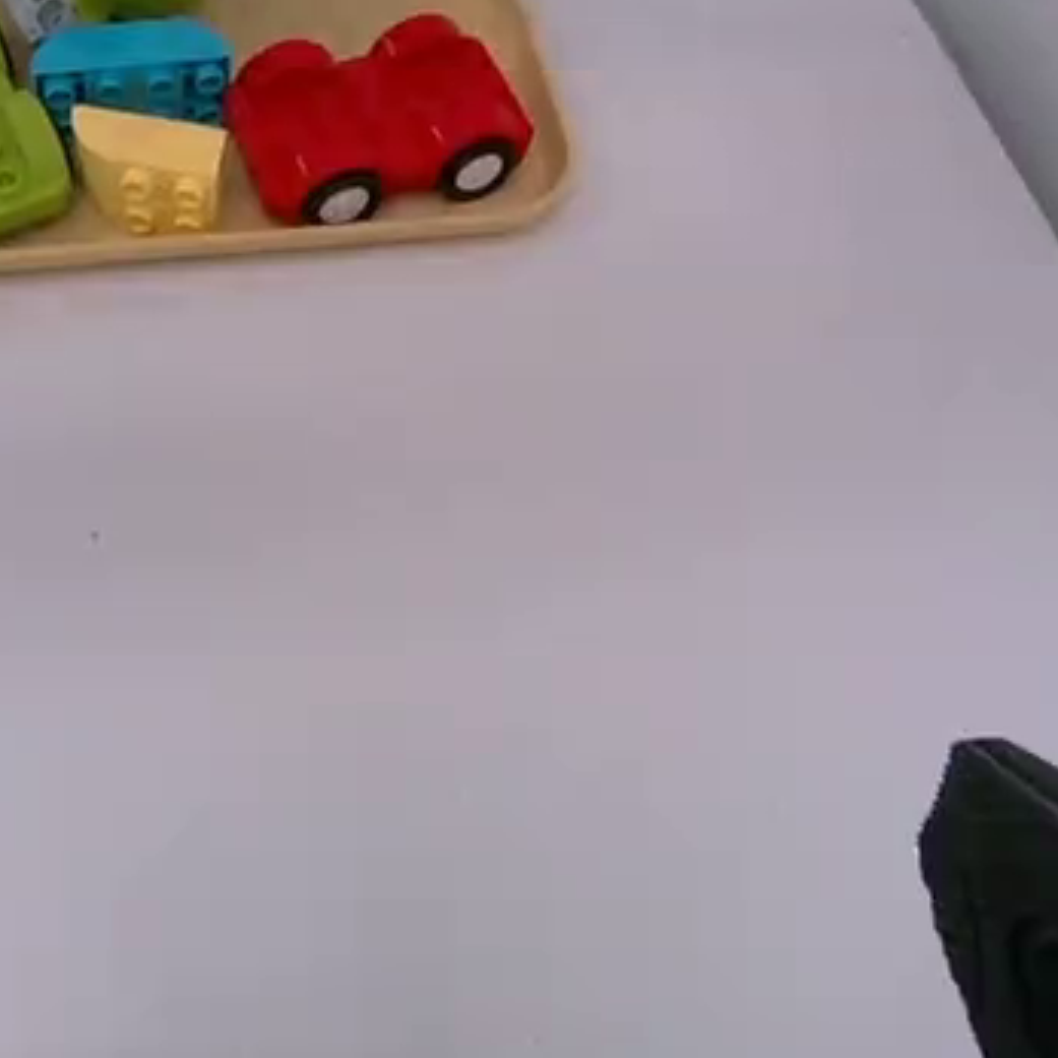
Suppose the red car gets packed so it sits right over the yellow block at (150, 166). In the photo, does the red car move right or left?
left

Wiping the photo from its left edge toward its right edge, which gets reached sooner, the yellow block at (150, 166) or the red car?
the yellow block

